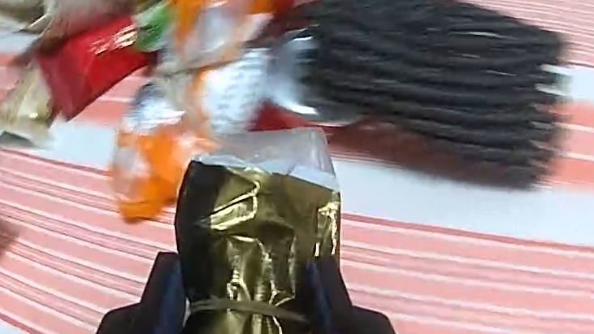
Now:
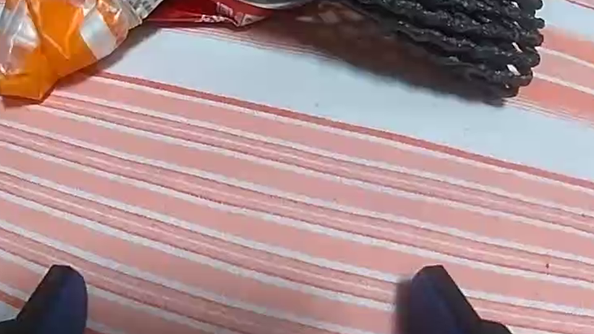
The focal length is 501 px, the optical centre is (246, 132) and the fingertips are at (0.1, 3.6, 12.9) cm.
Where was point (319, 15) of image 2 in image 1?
[375, 123]
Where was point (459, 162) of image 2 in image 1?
[489, 245]
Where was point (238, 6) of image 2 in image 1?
[308, 125]
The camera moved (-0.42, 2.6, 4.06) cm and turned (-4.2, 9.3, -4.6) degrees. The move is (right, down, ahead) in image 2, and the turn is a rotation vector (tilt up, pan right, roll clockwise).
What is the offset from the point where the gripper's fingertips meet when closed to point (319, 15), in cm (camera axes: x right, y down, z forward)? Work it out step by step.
Same point in image 1: (375, 123)
Lens distortion: small
Without the rotation = (375, 123) rotated by (4.2, -9.3, 4.6) degrees = (293, 94)
Disparity in y = 94 - 15 = 79 px
Pixels from centre = 94 - 132 = -38 px
Depth = (focal length * move down - pixels from centre * move ahead) / disparity = (501 * 2.6 - (-38) * 4.06) / 79 = (1302.6 - (-154.28)) / 79 = 1456.88 / 79 = 18.4 cm
Right of the camera ≈ 2.8 cm
Down from the camera ≈ -4.4 cm
Offset = (right, down, depth) - fingertips = (2.8, -4.4, 18.4) - (0.1, 3.6, 12.9) = (2.7, -8.0, 5.5) cm
Would closing now pinch that exact spot? no
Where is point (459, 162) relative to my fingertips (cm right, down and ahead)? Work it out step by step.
Same point in image 1: (489, 245)
Lens distortion: too large to triangulate
Estimated depth ≈ 13.8 cm
Right of the camera ≈ 6.3 cm
Down from the camera ≈ 0.9 cm
Offset = (right, down, depth) - fingertips = (6.3, 0.9, 13.8) - (0.1, 3.6, 12.9) = (6.2, -2.7, 0.9) cm
Would closing now pinch that exact spot? no
